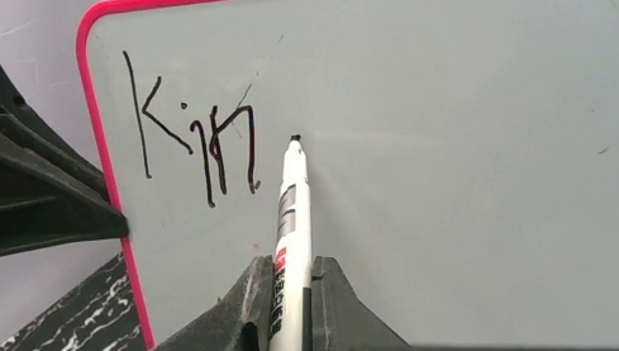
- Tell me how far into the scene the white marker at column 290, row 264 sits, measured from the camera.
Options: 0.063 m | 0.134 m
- 0.134 m
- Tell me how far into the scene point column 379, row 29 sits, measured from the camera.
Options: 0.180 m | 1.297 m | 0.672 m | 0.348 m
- 0.180 m
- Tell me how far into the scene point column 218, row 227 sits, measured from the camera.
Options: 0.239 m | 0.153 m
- 0.239 m
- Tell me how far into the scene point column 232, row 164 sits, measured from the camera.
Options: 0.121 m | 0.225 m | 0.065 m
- 0.225 m
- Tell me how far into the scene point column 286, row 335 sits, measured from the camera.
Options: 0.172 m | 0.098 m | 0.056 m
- 0.098 m
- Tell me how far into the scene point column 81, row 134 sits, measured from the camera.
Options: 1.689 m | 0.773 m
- 0.773 m
